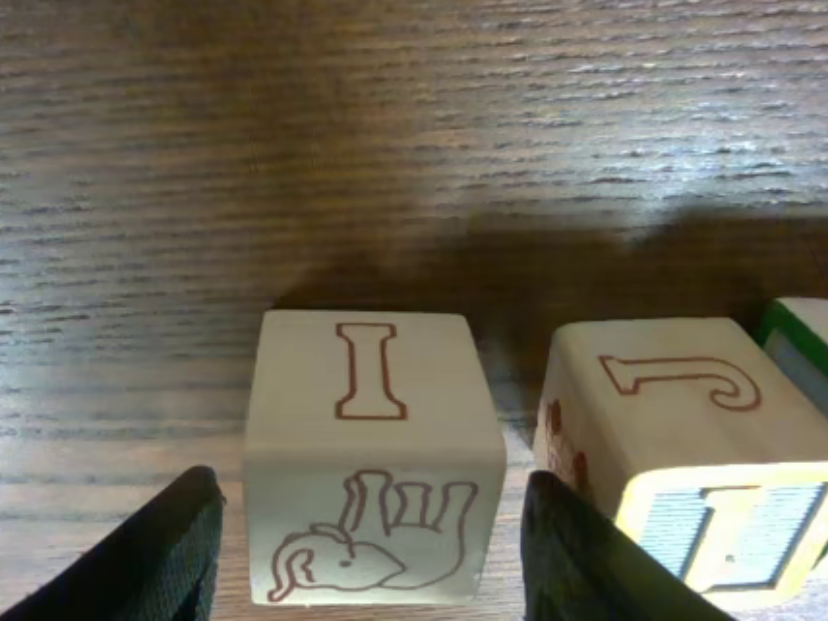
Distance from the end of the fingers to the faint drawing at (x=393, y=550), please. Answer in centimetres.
1.7 centimetres
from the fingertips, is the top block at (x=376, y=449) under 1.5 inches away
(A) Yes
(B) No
A
